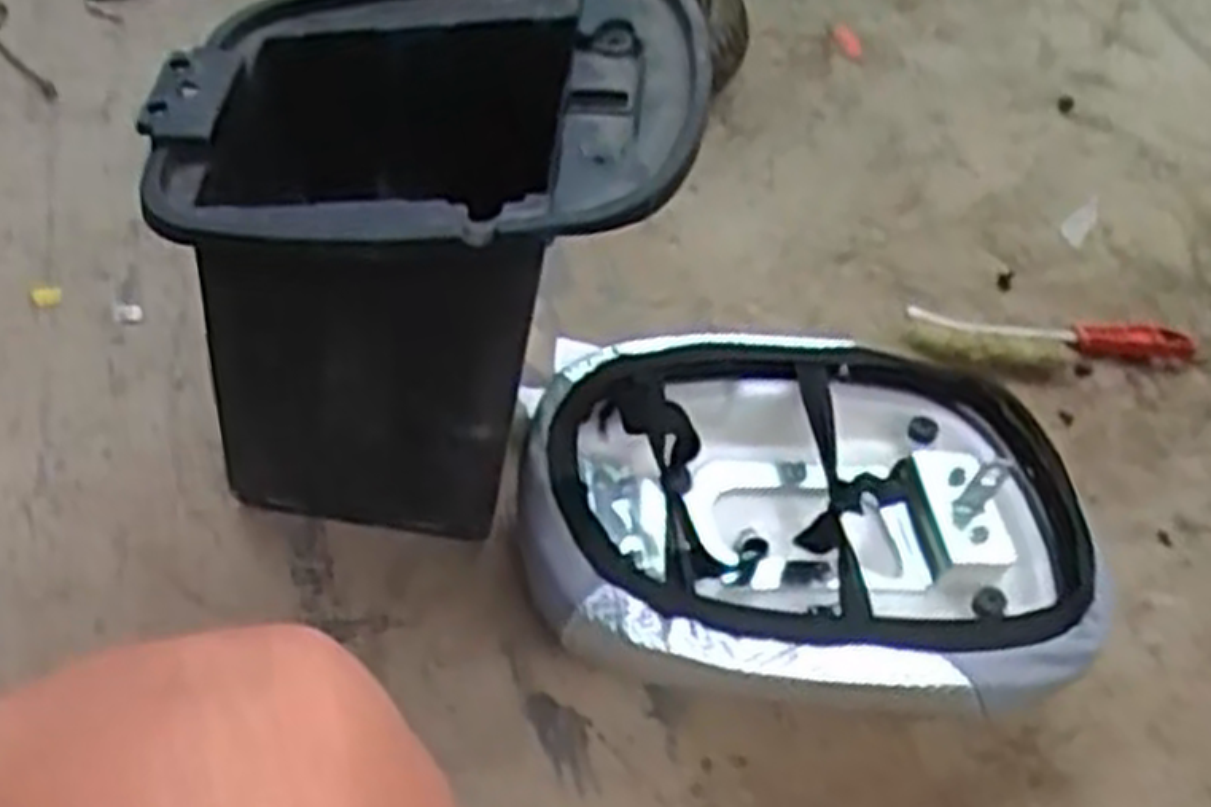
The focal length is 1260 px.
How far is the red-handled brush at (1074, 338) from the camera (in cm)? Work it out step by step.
Edges: (915, 322), (1196, 343)
Actual span across the line of sight ≈ 23.1 cm
Span in pixels = sqrt((1196 - 915)^2 + (343 - 322)^2) = 282 px
Distance from the camera = focal length * actual span / span in pixels = 1260 * 23.1 / 282 = 103.2 cm
